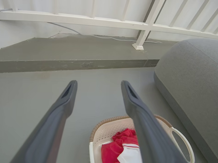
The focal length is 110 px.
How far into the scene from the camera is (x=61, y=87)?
1.757 ft

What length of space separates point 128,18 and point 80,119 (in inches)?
32.92

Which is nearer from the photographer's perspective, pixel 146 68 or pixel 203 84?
pixel 203 84

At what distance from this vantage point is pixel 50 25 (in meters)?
0.677

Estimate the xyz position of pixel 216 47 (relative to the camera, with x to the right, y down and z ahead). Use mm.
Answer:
(423, -134, 461)

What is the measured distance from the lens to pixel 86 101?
520 mm

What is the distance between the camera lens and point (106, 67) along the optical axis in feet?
2.316

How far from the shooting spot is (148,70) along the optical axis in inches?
32.34

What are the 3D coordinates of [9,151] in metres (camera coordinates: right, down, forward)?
(-0.320, 0.233, 0.313)

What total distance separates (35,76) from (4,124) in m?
0.257

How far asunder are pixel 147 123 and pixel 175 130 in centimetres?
39.0

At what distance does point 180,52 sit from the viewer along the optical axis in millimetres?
512

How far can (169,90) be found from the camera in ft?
1.819

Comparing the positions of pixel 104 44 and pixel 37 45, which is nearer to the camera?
pixel 37 45

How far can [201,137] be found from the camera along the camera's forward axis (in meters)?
0.445

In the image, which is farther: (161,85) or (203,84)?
(161,85)

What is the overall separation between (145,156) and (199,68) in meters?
0.502
